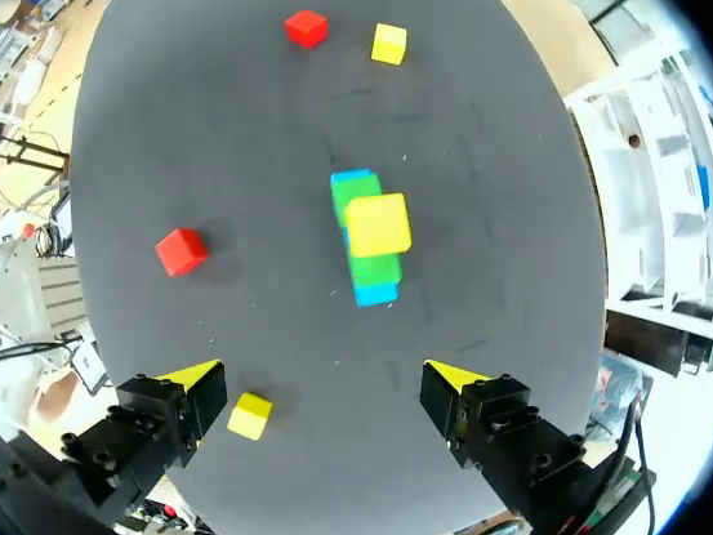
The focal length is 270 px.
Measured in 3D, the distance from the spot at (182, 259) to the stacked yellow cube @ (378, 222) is 15.8cm.
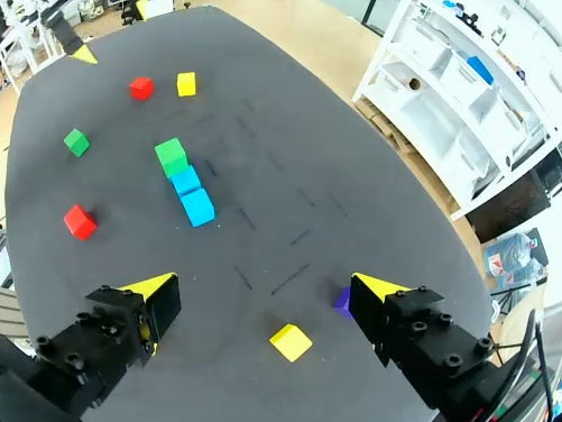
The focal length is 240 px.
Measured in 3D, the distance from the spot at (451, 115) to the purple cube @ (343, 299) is 178.5cm.
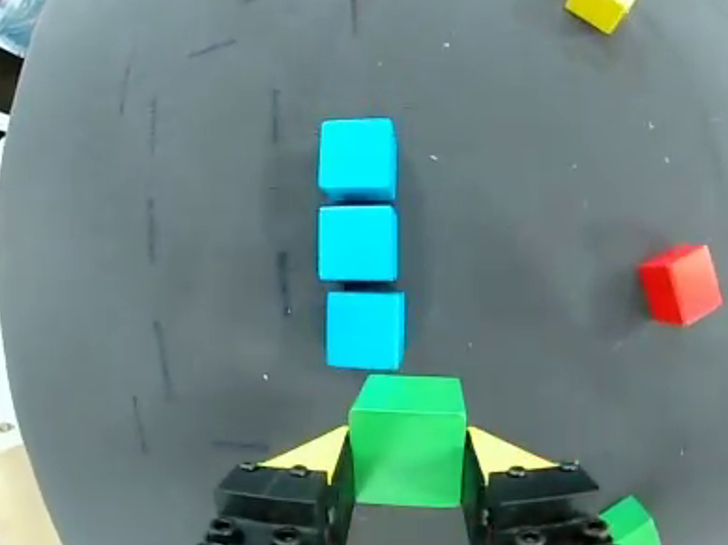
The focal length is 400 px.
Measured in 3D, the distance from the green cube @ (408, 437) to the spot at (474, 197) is 12.1cm.
